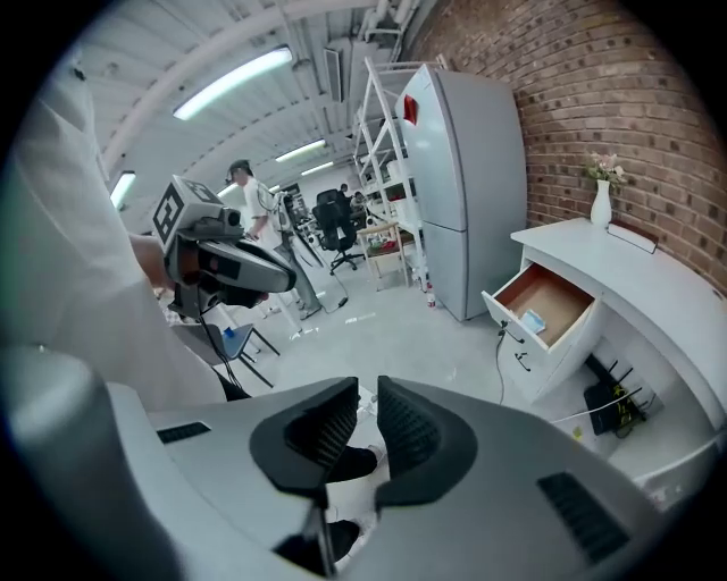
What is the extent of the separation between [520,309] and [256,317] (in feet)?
10.327

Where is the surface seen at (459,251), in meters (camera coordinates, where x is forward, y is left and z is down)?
(1.015, -0.613, -0.241)

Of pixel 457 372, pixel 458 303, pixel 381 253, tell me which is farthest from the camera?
pixel 381 253

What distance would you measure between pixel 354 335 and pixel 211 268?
1.532 m

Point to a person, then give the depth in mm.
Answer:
(256, 216), 1559 mm

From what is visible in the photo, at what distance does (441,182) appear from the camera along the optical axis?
35.47 inches

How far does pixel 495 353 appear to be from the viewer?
1017 mm

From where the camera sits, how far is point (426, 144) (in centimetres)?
85.4

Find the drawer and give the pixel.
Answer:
(546, 304)

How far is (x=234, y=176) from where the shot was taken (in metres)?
1.378

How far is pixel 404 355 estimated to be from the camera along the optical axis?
4.166ft

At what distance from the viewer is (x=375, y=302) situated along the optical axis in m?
1.989

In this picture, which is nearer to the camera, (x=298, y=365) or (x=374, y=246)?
(x=298, y=365)

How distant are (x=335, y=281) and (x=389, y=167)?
5.952 feet

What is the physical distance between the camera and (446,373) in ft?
3.392

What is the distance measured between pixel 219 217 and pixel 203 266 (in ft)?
0.249

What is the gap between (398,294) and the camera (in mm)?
1982

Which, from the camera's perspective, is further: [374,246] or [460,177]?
[374,246]

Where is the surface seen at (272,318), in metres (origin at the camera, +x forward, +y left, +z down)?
(2.368, 1.369, 0.442)
